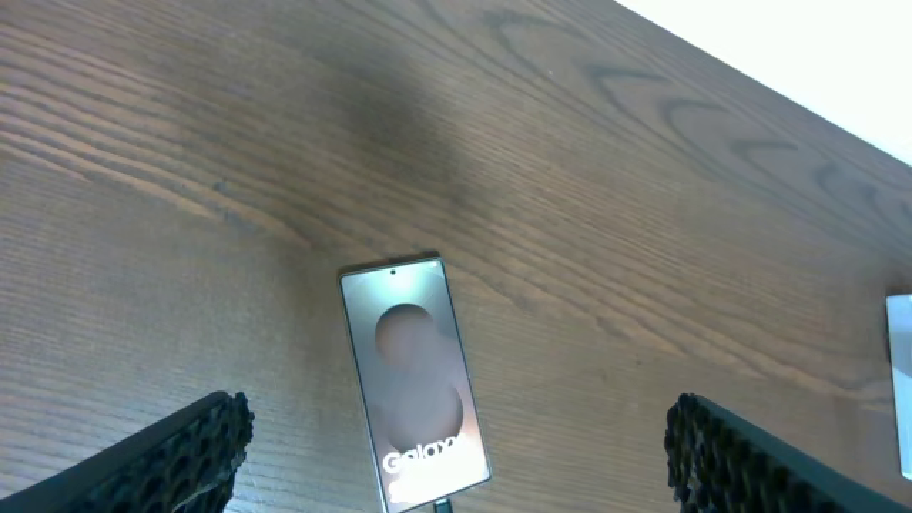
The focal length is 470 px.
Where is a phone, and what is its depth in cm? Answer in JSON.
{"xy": [403, 332], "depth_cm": 32.4}
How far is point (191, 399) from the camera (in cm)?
27.6
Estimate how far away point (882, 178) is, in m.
0.61
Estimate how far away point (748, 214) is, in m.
0.49
